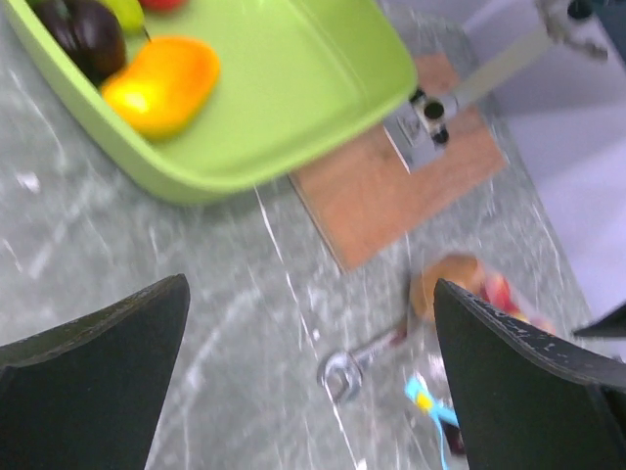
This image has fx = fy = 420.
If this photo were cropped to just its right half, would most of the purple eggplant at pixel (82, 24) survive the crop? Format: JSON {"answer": "no"}
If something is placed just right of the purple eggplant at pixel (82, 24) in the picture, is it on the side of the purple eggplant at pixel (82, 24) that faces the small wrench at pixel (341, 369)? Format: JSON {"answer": "yes"}
